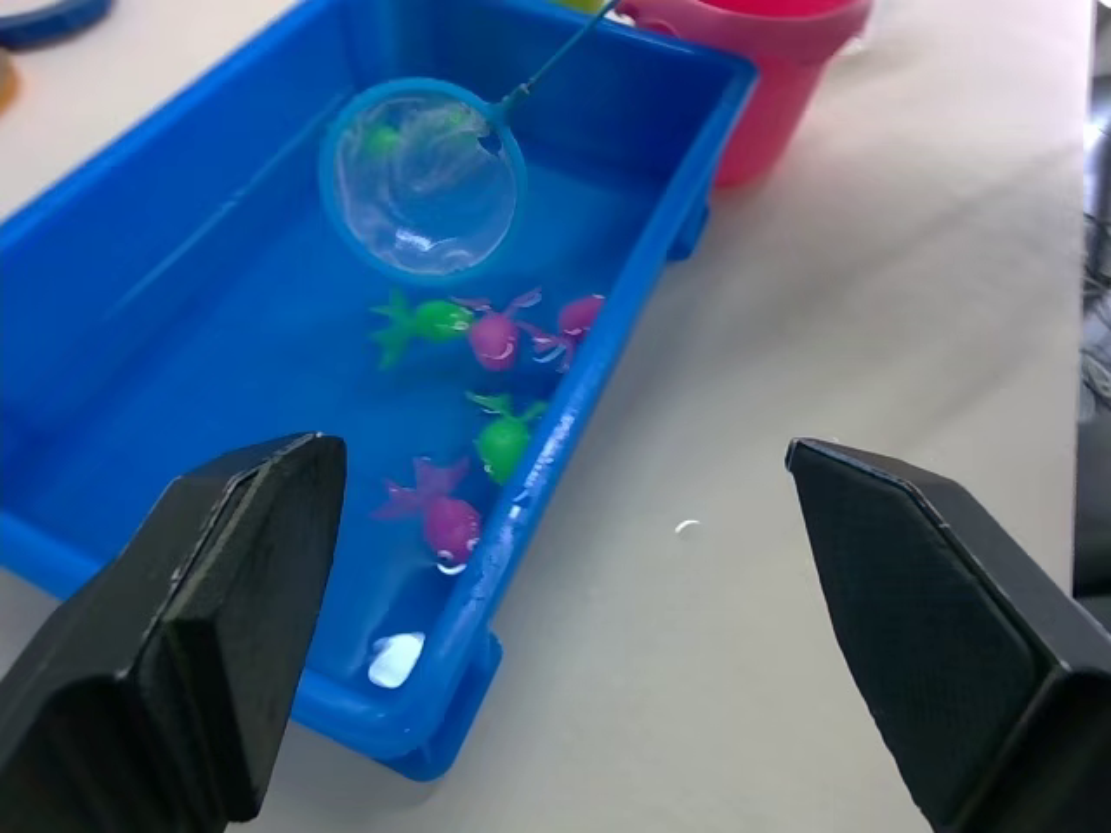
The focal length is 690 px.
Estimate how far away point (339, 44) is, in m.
0.274
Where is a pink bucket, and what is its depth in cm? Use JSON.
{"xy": [801, 42], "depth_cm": 25.5}
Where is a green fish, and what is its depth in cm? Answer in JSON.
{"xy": [438, 320], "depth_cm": 24.4}
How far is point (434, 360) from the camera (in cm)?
23.9
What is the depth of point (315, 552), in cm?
8.4
